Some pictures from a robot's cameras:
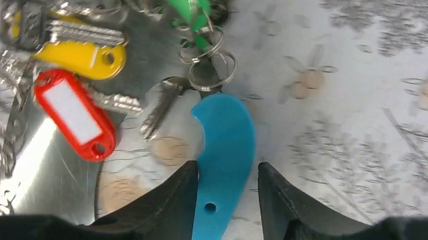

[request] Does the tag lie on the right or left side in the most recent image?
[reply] left
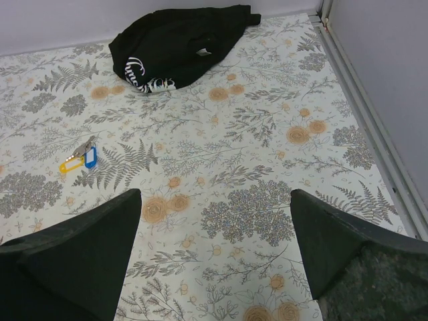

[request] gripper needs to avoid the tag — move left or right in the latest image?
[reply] right
